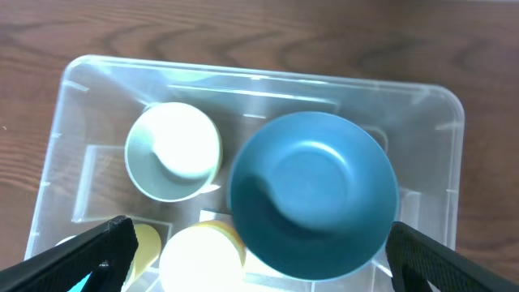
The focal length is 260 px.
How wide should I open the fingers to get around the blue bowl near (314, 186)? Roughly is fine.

17 cm.

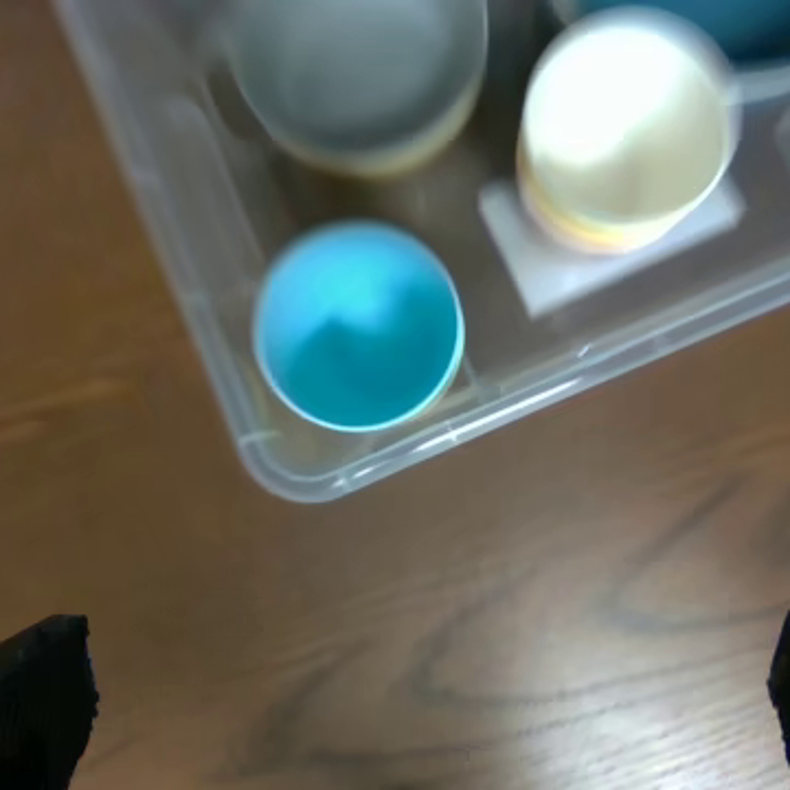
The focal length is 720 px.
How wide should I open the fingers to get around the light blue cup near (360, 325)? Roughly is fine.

8 cm.

